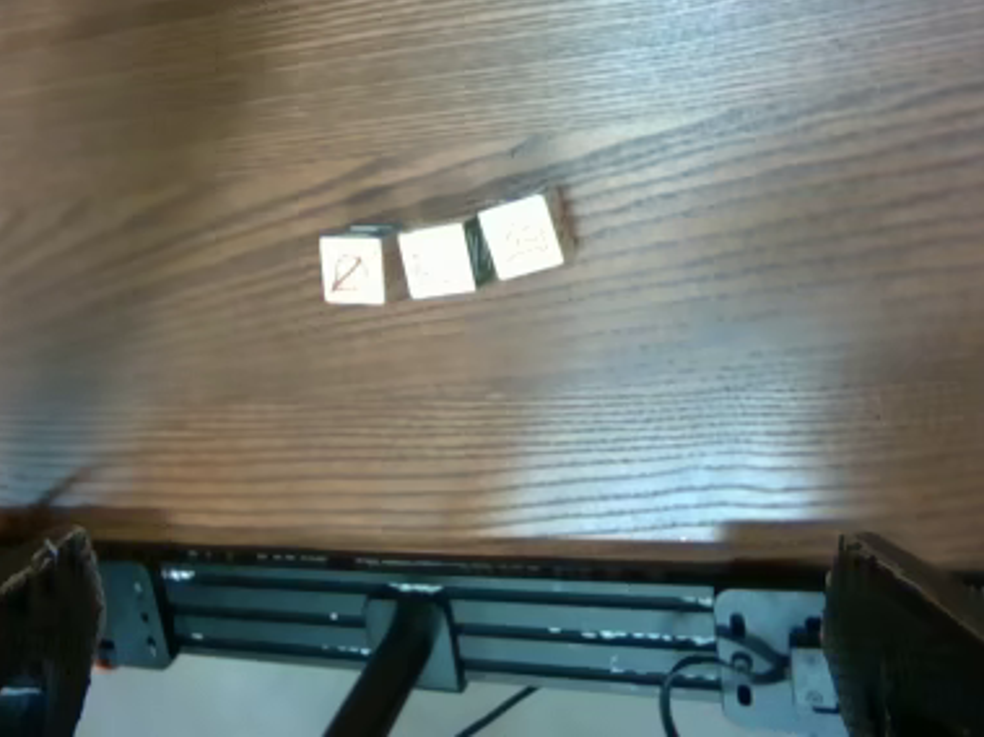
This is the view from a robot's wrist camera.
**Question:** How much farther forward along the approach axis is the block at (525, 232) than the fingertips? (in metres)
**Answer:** 0.254m forward.

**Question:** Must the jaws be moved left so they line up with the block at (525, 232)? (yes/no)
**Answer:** no

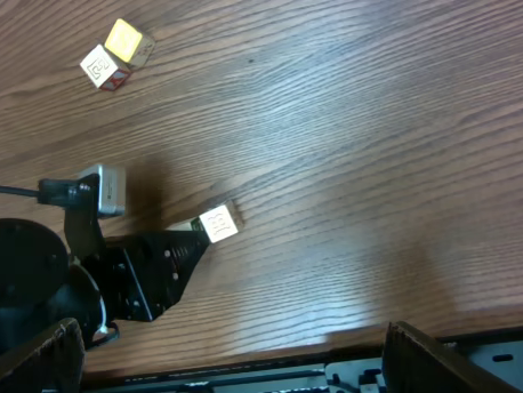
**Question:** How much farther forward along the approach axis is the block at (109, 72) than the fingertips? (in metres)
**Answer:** 0.303m forward.

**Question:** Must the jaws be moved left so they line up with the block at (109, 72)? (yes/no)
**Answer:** yes

